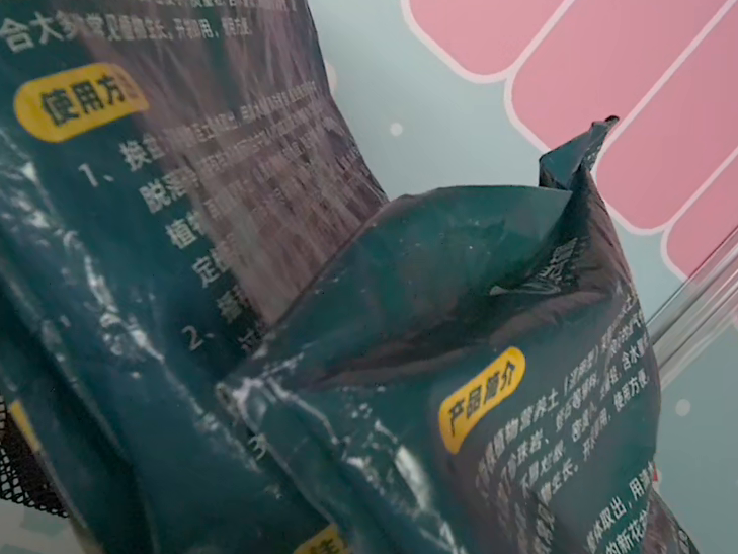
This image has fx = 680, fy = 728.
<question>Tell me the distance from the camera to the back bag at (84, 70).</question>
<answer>It's 12.4cm away.</answer>
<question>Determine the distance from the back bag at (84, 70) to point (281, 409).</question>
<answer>Roughly 7.0cm.</answer>
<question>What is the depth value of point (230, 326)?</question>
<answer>The depth is 13.3cm.</answer>
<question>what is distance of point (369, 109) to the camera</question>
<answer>Point (369, 109) sits about 49.6cm away.</answer>
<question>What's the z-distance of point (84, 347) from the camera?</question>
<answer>That's 11.8cm.</answer>
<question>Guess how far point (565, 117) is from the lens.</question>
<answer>It's roughly 51.9cm from the lens.</answer>
